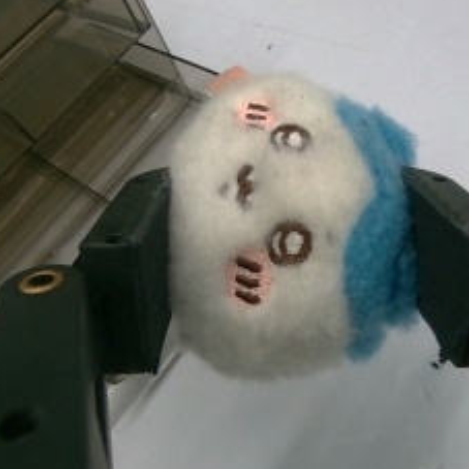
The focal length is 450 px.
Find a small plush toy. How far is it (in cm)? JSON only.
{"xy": [294, 253], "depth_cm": 7.8}
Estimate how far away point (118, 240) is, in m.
0.07
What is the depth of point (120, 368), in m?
0.08
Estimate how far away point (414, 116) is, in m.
0.20
